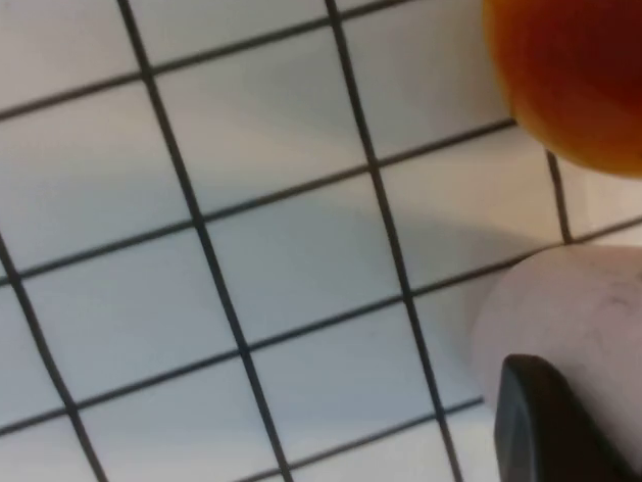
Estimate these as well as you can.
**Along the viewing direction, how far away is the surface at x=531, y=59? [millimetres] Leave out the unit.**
153

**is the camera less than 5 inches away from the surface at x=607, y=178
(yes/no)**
no

